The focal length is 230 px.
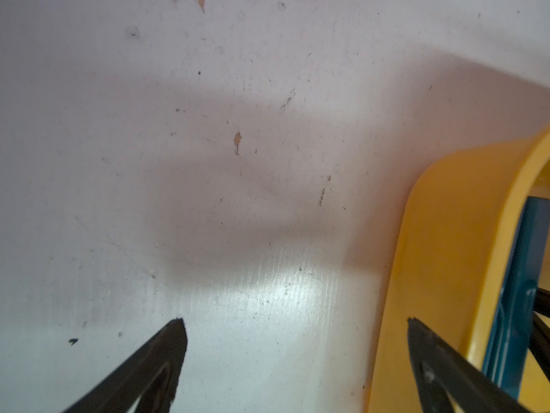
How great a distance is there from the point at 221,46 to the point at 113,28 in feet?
0.152

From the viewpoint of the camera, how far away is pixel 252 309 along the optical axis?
0.450 feet

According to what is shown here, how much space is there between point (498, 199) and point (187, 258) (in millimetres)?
139

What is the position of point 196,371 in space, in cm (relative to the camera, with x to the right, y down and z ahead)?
(-4.4, 8.7, 13.6)

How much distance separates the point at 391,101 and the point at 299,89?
0.058 meters

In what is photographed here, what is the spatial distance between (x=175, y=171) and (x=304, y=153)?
0.225 feet

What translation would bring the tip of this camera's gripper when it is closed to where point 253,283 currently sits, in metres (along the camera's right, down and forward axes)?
(-0.020, -0.008, 0.039)

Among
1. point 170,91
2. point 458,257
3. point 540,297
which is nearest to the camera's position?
point 458,257

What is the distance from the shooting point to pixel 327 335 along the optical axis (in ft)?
0.487

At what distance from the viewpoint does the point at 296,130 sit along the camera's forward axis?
0.418ft

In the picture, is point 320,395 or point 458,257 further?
point 320,395

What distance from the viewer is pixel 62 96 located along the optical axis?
108 mm

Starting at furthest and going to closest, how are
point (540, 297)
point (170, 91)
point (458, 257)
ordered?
point (540, 297)
point (170, 91)
point (458, 257)

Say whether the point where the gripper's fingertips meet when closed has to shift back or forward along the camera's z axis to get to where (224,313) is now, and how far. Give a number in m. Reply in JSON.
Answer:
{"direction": "forward", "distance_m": 0.039}

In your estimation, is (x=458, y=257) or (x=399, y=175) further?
(x=399, y=175)

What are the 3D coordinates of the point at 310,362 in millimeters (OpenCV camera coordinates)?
(23, 94, 149)

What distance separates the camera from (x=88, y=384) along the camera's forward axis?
126mm

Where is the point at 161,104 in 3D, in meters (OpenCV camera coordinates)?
(-0.054, -0.046, 0.115)

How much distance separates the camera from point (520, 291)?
130mm

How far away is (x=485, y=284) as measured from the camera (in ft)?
0.254

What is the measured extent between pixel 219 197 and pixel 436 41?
160mm

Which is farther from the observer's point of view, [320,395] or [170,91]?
[320,395]

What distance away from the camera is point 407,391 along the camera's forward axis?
0.112 m

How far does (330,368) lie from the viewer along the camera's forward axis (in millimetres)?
152

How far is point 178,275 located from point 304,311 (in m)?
0.076

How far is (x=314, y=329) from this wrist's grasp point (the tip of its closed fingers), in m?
0.059

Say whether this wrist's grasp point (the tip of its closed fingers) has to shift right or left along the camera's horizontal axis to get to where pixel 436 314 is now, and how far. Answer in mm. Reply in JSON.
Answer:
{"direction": "right", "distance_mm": 64}
